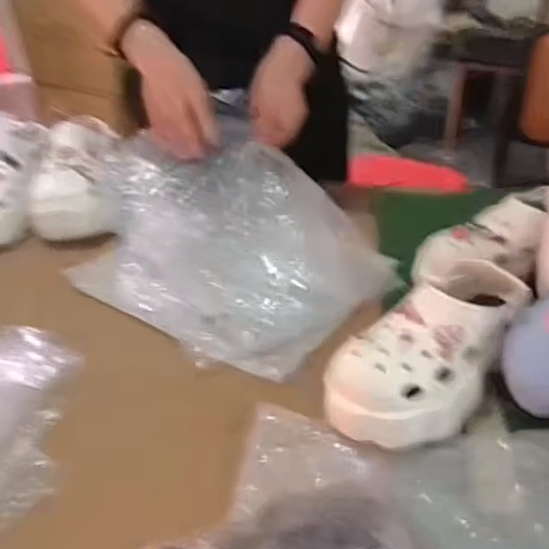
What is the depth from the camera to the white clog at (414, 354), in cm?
64.7
